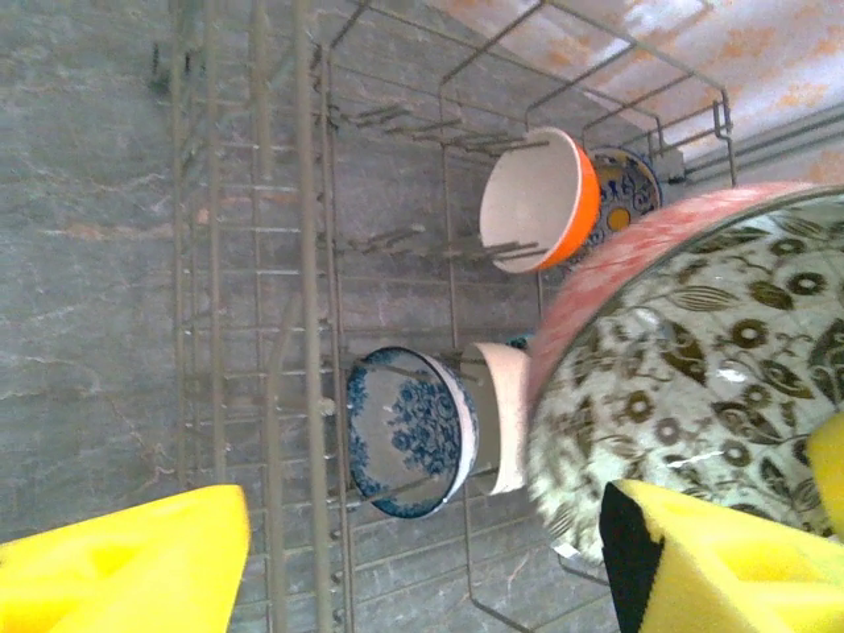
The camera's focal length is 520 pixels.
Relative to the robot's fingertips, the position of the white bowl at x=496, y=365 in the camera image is higher.
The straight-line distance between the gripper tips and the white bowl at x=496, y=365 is 27.5 centimetres.
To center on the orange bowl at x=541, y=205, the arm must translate right.
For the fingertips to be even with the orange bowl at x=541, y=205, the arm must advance 36.4 centimetres.
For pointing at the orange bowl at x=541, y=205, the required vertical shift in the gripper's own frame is down.
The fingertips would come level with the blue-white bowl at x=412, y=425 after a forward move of 25.6 centimetres.
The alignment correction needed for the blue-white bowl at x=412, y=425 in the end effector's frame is 0.8 centimetres left and 17.8 centimetres down.
